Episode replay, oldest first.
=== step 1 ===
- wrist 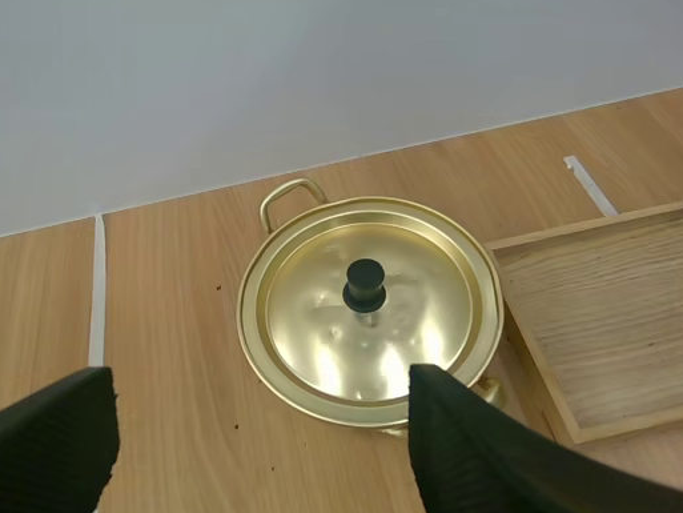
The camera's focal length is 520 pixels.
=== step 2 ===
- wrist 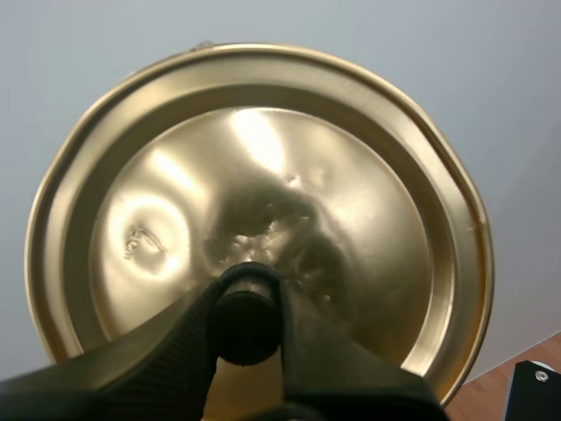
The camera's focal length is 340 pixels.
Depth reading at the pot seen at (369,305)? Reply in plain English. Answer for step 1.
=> That's 328 mm.
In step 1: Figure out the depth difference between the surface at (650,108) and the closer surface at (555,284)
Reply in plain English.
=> It's 122 mm deeper.
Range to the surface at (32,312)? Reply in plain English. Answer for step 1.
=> Around 434 mm.
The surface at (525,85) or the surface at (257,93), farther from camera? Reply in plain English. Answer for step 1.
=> The surface at (525,85) lies farther out.
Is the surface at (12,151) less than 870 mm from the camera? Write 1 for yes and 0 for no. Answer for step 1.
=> 1
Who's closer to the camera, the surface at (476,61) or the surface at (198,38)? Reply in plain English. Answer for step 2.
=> The surface at (198,38) is closer.
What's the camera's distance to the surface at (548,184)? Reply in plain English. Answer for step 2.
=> About 445 mm.
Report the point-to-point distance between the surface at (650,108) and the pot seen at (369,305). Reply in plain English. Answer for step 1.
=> I get 401 mm.
